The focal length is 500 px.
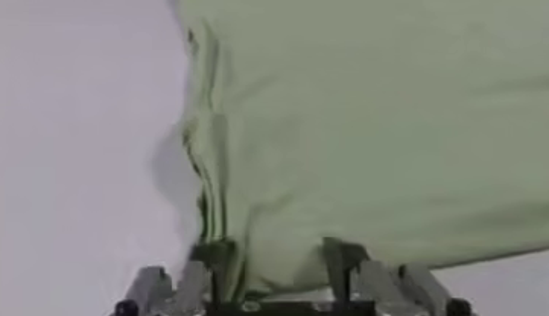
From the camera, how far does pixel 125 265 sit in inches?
9.93

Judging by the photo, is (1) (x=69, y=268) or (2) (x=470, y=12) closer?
(1) (x=69, y=268)

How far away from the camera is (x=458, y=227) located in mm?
267

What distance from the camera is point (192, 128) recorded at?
32.0cm

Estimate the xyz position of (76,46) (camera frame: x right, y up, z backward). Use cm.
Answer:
(-17.1, 9.6, -41.9)

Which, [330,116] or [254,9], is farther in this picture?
[254,9]

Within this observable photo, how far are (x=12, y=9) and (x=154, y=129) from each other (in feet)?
0.85

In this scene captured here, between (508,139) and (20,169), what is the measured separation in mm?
307

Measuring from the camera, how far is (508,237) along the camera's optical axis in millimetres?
265

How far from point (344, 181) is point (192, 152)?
0.09 meters

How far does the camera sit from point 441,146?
31.6cm

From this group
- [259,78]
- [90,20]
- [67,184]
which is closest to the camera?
[67,184]

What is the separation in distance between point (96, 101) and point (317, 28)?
20.6 centimetres

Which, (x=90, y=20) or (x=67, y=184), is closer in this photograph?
(x=67, y=184)

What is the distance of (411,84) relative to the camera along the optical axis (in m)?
0.37

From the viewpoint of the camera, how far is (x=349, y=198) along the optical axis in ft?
0.92

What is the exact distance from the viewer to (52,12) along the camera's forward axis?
47.2cm

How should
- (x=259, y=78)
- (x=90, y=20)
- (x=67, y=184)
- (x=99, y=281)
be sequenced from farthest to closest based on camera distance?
(x=90, y=20) → (x=259, y=78) → (x=67, y=184) → (x=99, y=281)

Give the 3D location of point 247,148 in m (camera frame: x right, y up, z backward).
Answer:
(-0.018, 0.006, -0.314)

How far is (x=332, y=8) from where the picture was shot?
19.06 inches

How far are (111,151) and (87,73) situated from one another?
10.3 cm

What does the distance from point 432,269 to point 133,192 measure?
0.556ft

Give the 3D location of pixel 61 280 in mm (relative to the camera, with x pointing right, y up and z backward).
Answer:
(-105, -60, -244)
